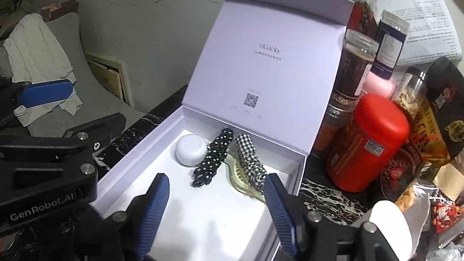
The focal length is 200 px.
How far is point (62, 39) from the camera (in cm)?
63.3
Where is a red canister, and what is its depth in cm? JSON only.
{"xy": [377, 130], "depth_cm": 20.7}
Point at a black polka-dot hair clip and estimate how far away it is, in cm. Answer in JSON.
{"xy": [204, 173], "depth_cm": 28.5}
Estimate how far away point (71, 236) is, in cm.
5.9
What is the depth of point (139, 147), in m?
0.275
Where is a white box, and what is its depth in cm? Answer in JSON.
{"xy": [273, 45], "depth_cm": 29.3}
